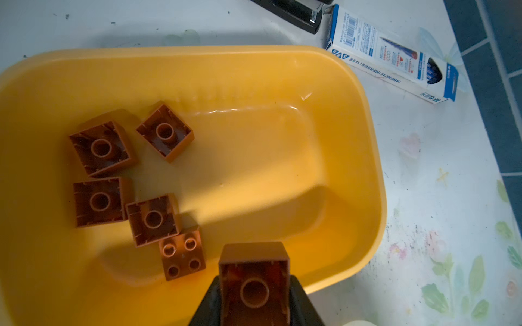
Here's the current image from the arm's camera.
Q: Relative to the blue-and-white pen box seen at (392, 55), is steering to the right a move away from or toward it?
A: Toward
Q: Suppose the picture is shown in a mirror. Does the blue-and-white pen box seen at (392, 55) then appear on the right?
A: No
